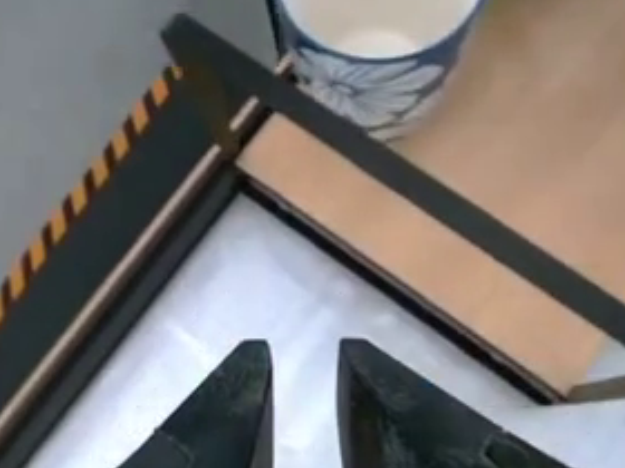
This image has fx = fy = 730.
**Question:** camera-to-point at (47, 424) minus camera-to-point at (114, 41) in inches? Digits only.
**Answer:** -40.4

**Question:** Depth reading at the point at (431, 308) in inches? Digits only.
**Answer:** 14.3

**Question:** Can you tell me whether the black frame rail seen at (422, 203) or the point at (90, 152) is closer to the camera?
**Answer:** black frame rail seen at (422, 203)

